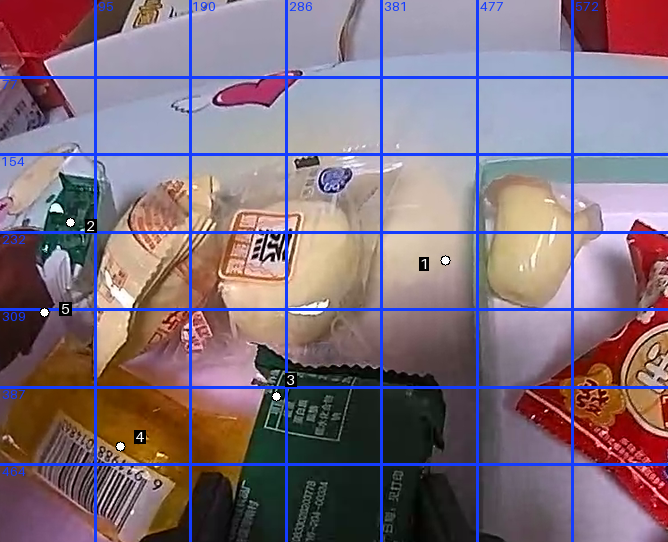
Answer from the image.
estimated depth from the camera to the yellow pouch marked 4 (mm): 154
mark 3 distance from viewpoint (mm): 122
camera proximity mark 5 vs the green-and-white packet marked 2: green-and-white packet marked 2
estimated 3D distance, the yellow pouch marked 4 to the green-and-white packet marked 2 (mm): 109
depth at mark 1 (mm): 225
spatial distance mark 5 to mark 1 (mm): 201
